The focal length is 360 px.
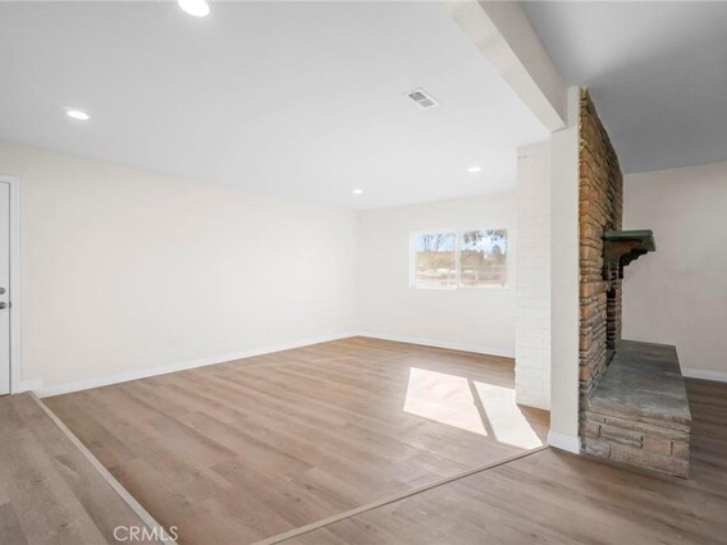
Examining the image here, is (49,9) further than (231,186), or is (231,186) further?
(231,186)

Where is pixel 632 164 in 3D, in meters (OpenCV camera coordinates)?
(3.30, -1.33, 4.47)

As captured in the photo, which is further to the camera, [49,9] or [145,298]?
[145,298]

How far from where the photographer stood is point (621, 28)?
1957mm

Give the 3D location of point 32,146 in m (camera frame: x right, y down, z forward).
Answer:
(-3.41, -1.30, 3.63)

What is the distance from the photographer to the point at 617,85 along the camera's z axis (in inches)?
101

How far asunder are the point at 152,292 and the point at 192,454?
106 inches

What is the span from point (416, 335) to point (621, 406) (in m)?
4.35

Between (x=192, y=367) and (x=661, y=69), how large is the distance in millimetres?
5605

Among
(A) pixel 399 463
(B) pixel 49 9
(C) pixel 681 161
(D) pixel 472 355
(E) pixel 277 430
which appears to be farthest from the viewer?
(D) pixel 472 355

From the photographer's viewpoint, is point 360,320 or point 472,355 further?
point 360,320

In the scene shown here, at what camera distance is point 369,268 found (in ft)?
24.6

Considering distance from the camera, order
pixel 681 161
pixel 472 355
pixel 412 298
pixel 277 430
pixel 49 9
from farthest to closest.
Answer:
pixel 412 298
pixel 472 355
pixel 681 161
pixel 277 430
pixel 49 9

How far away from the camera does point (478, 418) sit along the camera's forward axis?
10.6ft

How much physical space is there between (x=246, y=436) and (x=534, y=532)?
2.07m

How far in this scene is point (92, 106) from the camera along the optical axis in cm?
275

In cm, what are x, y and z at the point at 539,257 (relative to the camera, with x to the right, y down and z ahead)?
(174, -14, 358)

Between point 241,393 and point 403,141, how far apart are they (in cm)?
313

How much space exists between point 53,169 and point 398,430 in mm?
4425

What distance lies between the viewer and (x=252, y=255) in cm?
567

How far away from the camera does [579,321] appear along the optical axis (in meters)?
2.55

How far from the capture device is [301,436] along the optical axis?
2.84 m

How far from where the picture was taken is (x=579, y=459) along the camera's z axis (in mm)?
2479
